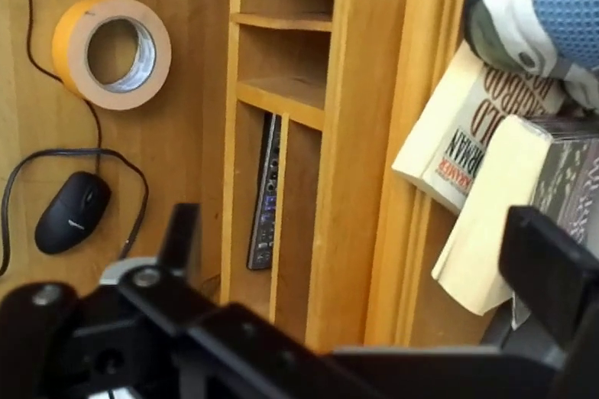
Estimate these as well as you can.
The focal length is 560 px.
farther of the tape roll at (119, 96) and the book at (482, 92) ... The tape roll.
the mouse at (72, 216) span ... 11 centimeters.
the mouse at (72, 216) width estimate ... 6 centimeters.
